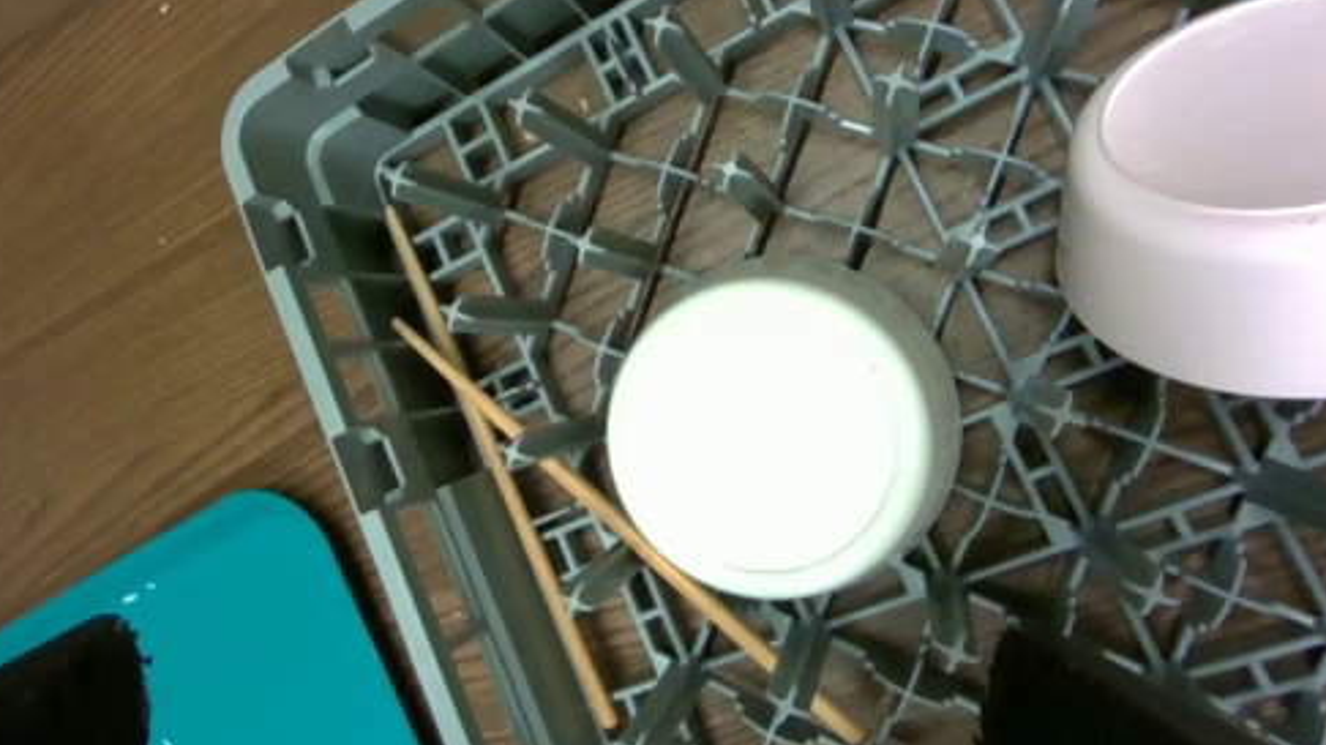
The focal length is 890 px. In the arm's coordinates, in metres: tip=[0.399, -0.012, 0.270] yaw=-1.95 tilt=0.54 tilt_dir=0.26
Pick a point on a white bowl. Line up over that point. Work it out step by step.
White bowl: pixel (1253, 200)
Going straight down, the gripper lands at: (768, 460)
Error right in the image ≈ 0.114 m
Error up in the image ≈ 0.070 m
Image right, in the arm's axes = (cos(yaw), sin(yaw)) = (cos(-1.95), sin(-1.95)) = (-0.370, -0.929)
Image up, in the arm's axes = (-sin(yaw), cos(yaw)) = (0.929, -0.370)
Move = error right × image right + error up × image up = 0.114 × (-0.370, -0.929) + 0.070 × (0.929, -0.370) = (0.023, -0.132) m
Target = tip + move = (0.399, -0.012) + (0.023, -0.132) = (0.422, -0.144) m
Distance to move = √(0.023² + (-0.132)²) = 0.134 m
Already lined up (within 0.02 m)? 0.134 ≥ 0.02, so no
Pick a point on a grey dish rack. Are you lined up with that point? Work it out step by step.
Grey dish rack: pixel (743, 55)
Going straight down, the gripper lands at: (768, 460)
Error right in the image ≈ -0.024 m
Error up in the image ≈ 0.151 m
Image right, in the arm's axes = (cos(yaw), sin(yaw)) = (cos(-1.95), sin(-1.95)) = (-0.370, -0.929)
Image up, in the arm's axes = (-sin(yaw), cos(yaw)) = (0.929, -0.370)
Move = error right × image right + error up × image up = -0.024 × (-0.370, -0.929) + 0.151 × (0.929, -0.370) = (0.149, -0.034) m
Target = tip + move = (0.399, -0.012) + (0.149, -0.034) = (0.548, -0.046) m
Distance to move = √(0.149² + (-0.034)²) = 0.153 m
Lined up (within 0.02 m)? 0.153 ≥ 0.02, so no
